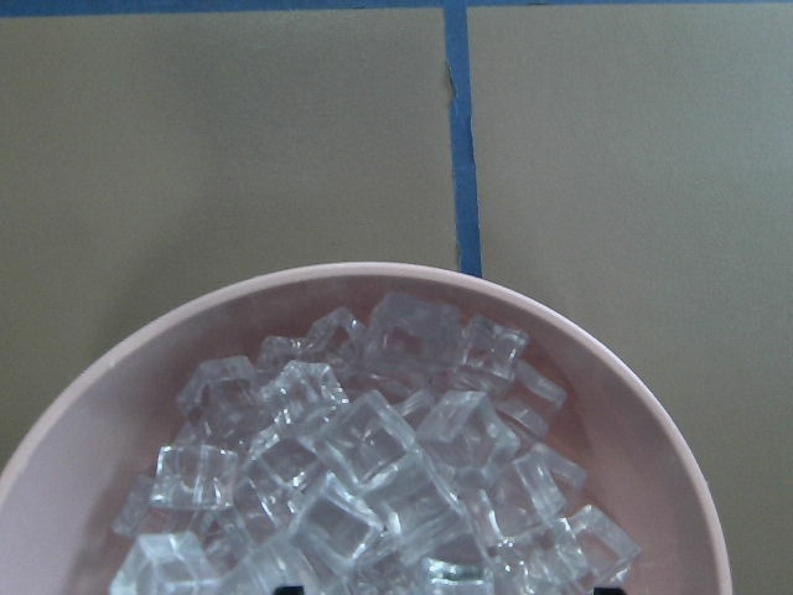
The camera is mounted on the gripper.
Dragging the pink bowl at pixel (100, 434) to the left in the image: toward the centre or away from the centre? away from the centre
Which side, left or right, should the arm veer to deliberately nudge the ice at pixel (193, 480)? left
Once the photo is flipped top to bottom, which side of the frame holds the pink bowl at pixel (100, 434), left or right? left
